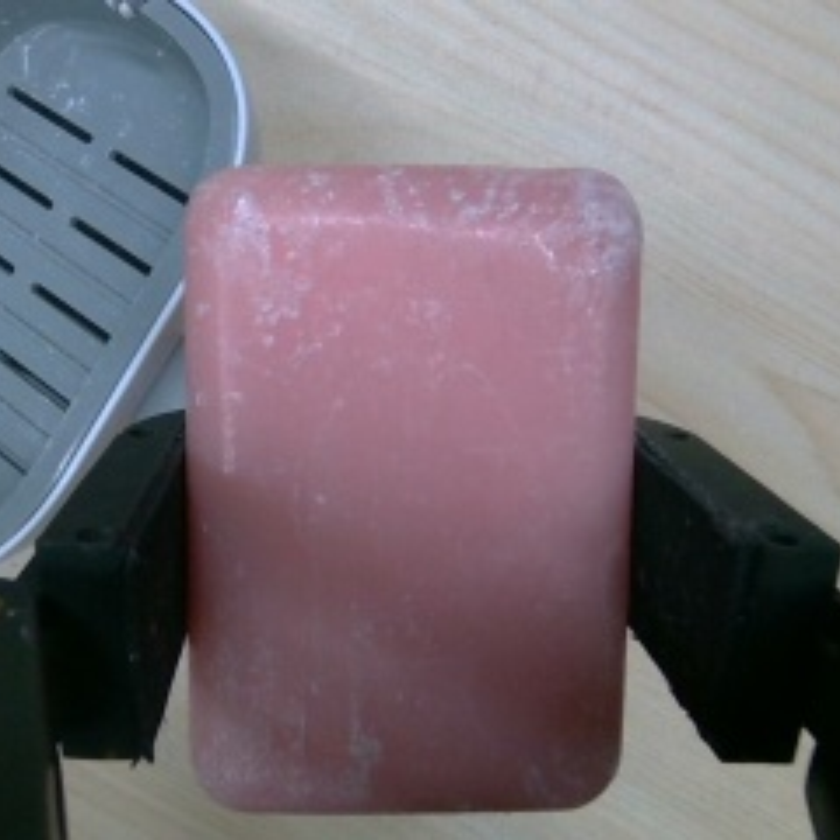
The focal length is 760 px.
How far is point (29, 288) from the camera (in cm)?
16.7
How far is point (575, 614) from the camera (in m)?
0.08
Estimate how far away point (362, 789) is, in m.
0.08
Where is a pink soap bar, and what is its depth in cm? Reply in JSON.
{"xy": [414, 295], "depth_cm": 7.5}
